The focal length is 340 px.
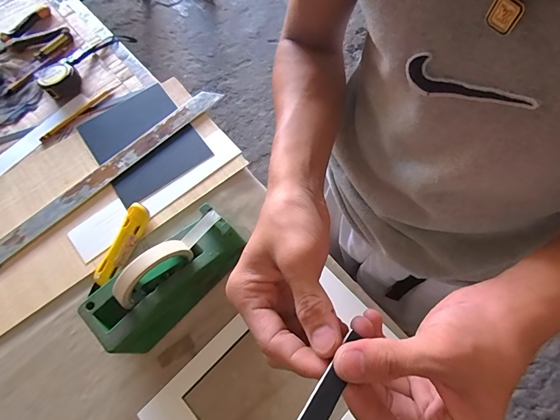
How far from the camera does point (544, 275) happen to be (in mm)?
197

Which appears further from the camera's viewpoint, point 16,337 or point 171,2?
point 171,2

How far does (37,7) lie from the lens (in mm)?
803

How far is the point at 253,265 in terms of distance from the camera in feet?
0.708

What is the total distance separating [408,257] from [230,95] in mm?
1480

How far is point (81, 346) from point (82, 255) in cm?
13.1

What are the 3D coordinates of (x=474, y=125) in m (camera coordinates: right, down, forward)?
(0.128, -0.056, 0.204)

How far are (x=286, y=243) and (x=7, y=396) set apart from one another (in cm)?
52.2

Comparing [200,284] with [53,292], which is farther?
[53,292]

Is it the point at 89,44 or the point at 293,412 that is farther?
the point at 89,44

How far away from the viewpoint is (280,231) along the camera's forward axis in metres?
0.210

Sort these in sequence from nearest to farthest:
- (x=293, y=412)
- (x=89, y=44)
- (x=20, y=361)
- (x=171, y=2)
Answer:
1. (x=293, y=412)
2. (x=20, y=361)
3. (x=89, y=44)
4. (x=171, y=2)

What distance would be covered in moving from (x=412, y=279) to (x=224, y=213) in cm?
31.4

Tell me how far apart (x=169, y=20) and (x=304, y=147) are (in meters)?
2.006

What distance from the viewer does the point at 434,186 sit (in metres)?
0.275

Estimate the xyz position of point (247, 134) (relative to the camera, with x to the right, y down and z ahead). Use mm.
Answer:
(-145, -360, 1589)

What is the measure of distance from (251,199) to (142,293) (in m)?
0.220

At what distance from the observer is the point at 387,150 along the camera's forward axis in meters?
0.320

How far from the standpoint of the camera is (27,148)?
0.658m

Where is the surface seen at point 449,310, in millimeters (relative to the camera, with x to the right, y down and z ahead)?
(97, 57, 187)

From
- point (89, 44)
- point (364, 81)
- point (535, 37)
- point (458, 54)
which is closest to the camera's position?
point (535, 37)

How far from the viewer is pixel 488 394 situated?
165 mm

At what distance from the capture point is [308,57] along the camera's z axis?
327 millimetres
